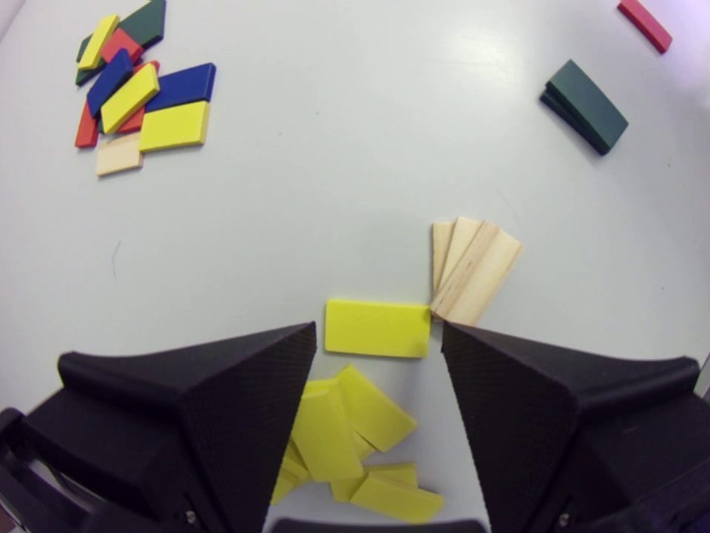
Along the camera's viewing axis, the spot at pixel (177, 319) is 15.0 cm out.
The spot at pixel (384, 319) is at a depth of 13.3 cm.
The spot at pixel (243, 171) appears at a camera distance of 14.1 cm.
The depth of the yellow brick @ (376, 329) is 13.4 cm.
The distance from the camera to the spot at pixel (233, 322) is 14.6 cm.
